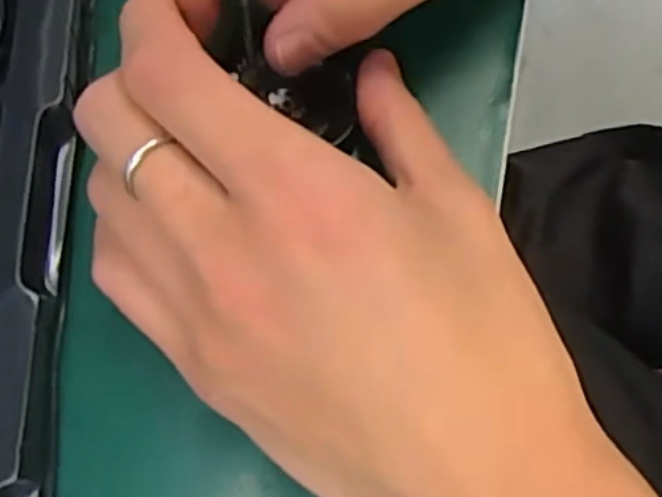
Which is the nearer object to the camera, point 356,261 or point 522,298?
point 356,261

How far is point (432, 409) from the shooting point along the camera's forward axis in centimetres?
16.5

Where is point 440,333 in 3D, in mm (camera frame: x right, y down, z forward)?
(23, 18, 164)

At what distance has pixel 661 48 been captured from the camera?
1.104 metres

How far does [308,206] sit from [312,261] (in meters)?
0.011

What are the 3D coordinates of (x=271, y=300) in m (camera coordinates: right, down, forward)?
(-0.012, 0.011, 0.161)

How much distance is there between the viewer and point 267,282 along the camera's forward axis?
0.161 metres

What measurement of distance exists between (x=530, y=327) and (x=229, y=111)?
0.087m

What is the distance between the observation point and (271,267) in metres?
0.160

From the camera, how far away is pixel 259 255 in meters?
0.160

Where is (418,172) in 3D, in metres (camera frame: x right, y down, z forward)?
(0.023, -0.020, 0.200)

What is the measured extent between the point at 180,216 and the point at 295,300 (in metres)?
0.031

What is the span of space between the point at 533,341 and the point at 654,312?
0.724 ft

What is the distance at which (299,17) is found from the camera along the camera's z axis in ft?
0.664

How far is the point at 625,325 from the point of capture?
371 mm

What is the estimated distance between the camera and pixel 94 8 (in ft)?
0.811

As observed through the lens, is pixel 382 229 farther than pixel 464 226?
No

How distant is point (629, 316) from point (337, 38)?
0.779ft

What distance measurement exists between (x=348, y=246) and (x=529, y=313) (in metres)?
0.055

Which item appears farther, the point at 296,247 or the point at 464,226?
the point at 464,226

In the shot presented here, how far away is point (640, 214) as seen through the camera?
14.18 inches
